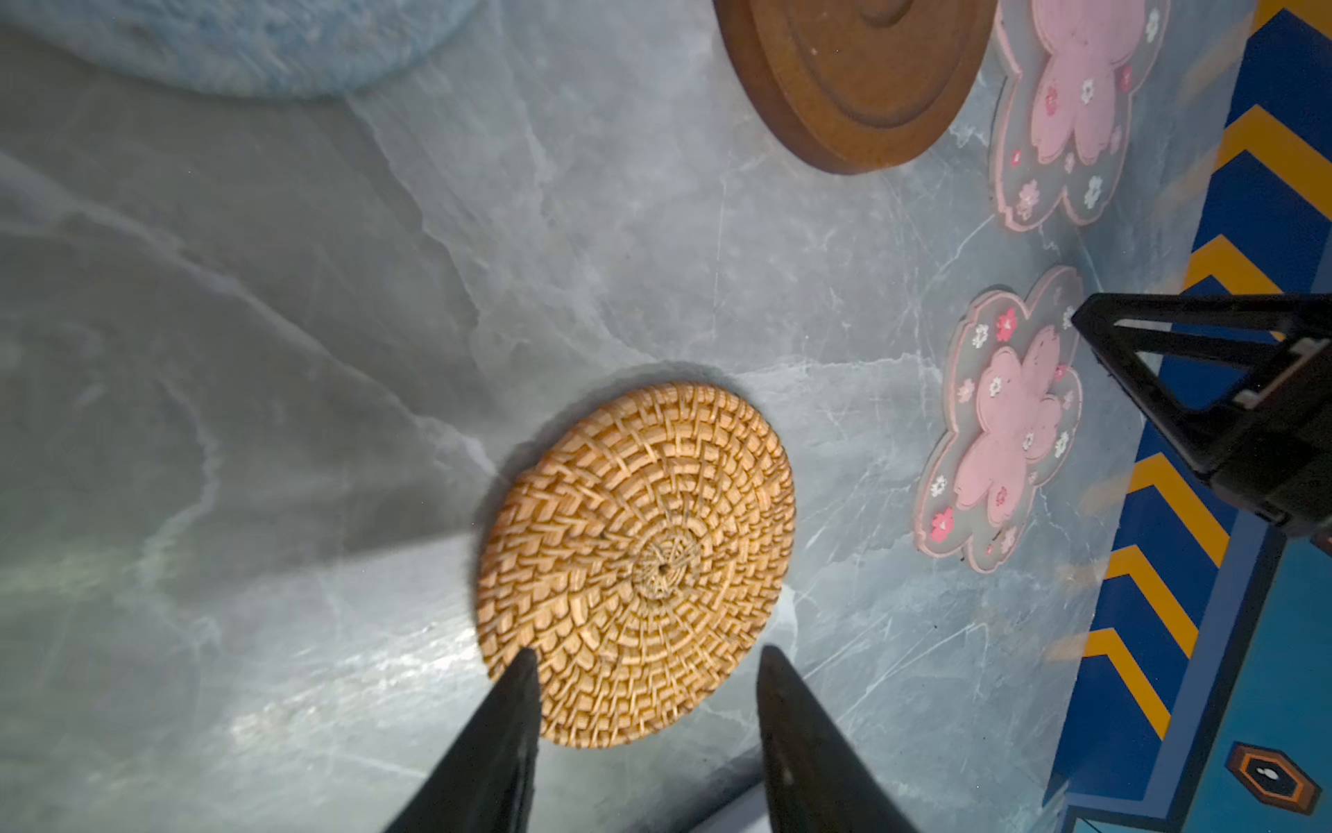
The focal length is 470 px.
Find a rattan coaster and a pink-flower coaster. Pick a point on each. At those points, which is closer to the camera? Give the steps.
Rattan coaster: at (635, 557), depth ≈ 13.3 cm
Pink-flower coaster: at (1010, 383), depth ≈ 23.1 cm
Comparison: 13.3 < 23.1
Closer to the camera: rattan coaster
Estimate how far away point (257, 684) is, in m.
0.10
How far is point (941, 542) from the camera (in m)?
0.23
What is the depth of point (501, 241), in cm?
10.3
